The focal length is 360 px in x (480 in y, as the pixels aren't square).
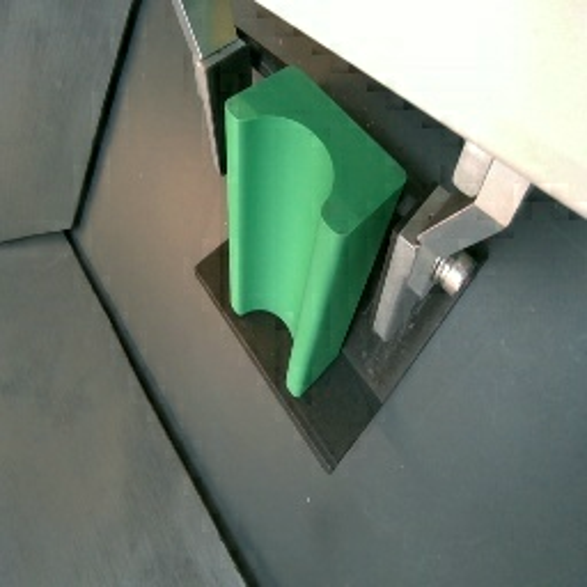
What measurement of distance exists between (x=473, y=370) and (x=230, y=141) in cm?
13.9

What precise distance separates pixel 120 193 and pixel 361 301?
0.23m

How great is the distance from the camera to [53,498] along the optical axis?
273mm

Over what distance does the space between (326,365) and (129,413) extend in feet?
0.62

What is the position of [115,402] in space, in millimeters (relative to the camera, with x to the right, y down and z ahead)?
(-144, 69, 299)

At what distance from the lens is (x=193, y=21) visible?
0.13 m

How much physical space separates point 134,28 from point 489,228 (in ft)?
0.99

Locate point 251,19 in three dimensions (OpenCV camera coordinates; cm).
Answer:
(-2.3, -13.2, 22.9)

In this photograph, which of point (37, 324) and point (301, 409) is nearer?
point (301, 409)

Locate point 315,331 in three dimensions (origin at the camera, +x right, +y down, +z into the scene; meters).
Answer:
(0.011, 0.011, 0.145)

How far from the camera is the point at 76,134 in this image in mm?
315

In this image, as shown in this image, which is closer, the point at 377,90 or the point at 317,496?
the point at 377,90

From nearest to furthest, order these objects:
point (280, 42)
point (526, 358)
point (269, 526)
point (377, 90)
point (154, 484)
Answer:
point (526, 358) < point (377, 90) < point (280, 42) < point (269, 526) < point (154, 484)

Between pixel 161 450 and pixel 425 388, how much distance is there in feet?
0.68

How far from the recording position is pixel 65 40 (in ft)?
0.93

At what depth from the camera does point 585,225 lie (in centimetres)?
14.8

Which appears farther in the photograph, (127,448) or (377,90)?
(127,448)

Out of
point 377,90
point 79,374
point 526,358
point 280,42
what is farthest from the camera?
point 79,374

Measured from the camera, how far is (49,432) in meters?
0.29

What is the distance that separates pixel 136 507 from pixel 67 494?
2.18 inches

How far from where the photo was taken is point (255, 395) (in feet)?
0.81

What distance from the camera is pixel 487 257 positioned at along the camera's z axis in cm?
16.6

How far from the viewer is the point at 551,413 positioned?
15.8 centimetres
